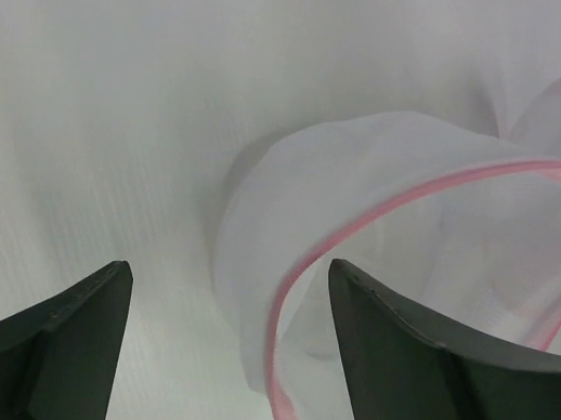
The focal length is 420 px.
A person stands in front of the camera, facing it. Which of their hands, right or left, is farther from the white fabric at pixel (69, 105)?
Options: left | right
left

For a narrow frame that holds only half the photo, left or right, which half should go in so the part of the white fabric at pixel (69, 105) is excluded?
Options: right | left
right

